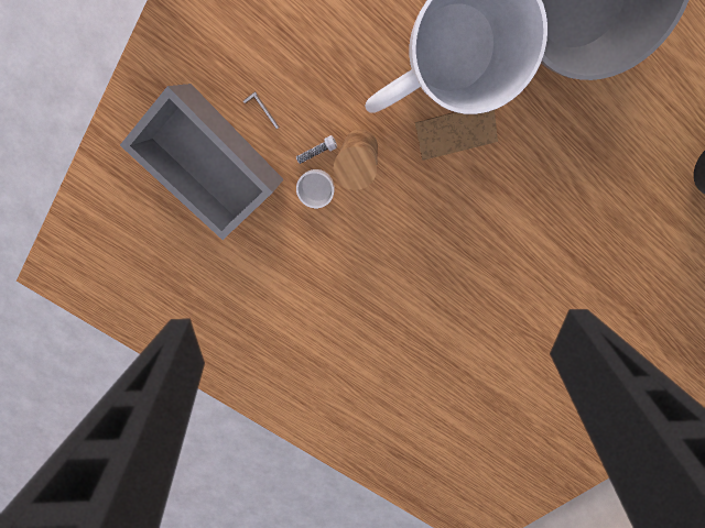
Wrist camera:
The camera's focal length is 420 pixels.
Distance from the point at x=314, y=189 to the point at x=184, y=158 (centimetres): 12.6
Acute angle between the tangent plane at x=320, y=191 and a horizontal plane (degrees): 0
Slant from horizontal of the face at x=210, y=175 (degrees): 0
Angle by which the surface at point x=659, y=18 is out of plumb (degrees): 15
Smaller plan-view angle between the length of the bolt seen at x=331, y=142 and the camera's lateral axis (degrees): 27
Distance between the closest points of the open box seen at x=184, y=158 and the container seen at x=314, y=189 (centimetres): 1.5
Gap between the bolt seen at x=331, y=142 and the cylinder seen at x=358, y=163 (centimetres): 0.5
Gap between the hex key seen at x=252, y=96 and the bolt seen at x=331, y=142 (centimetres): 2.9
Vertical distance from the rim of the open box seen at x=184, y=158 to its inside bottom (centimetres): 3.9
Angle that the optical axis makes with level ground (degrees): 64
